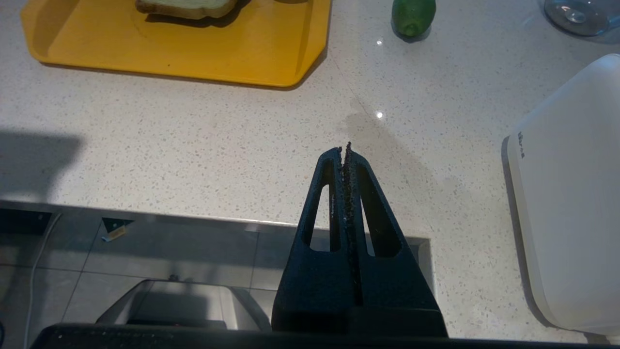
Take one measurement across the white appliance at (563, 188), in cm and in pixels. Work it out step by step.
Physical size ≈ 23.2 cm
Endpoints: (563, 85), (563, 327)
Size in pixels = 327 − 85 = 242 px
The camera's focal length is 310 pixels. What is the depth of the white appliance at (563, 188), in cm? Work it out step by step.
Distance from the camera = focal length × physical size ÷ size in pixels = 310 × 23.2 ÷ 242 = 29.7 cm
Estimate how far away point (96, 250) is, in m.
1.116
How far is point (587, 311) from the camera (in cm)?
25.9
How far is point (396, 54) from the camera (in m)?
0.458
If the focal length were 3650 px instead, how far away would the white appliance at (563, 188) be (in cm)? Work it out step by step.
Distance from the camera = focal length × physical size ÷ size in pixels = 3650 × 23.2 ÷ 242 = 349.9 cm
